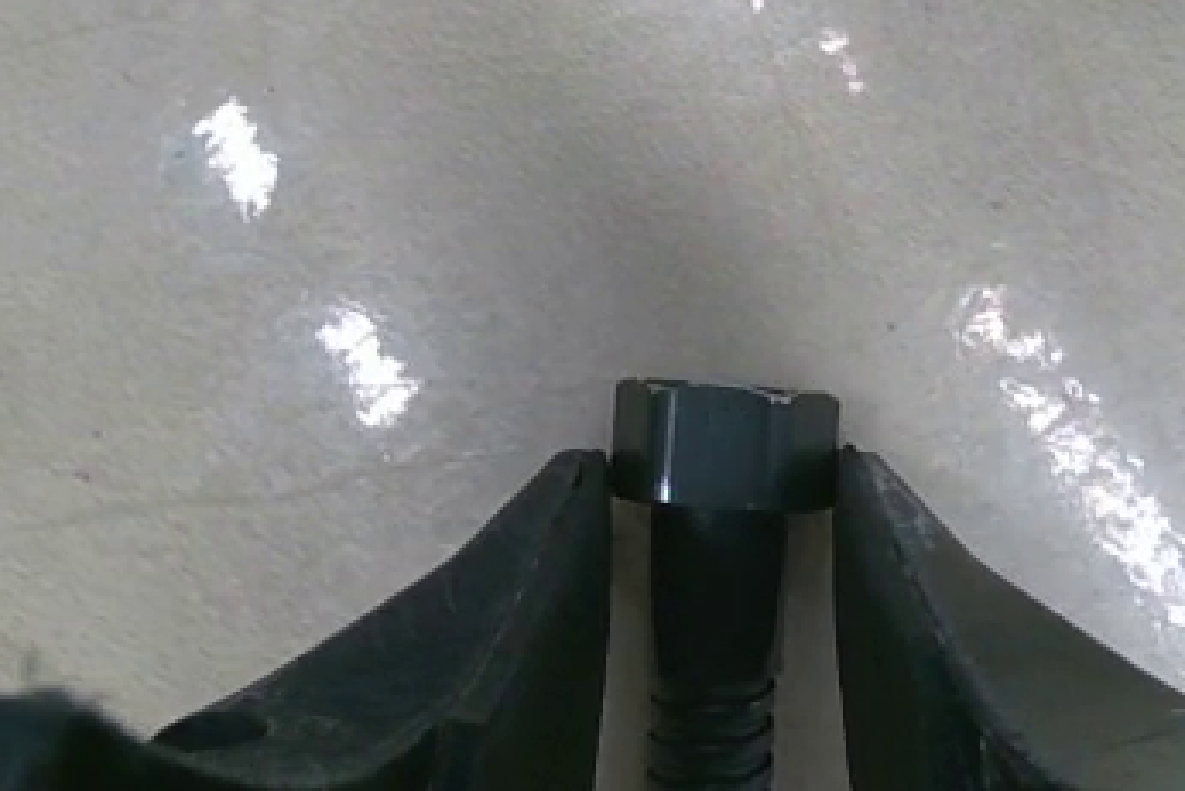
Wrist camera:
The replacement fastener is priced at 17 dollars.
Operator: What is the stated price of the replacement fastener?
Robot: 17 dollars
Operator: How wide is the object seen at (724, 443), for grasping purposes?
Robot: approximately 1.2 centimetres
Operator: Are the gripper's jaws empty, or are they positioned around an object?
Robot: Positioned around an object
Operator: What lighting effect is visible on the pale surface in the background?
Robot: Bright, glossy reflections
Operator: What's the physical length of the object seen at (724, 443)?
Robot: approximately 2.3 centimetres
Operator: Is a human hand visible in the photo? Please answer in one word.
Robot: No
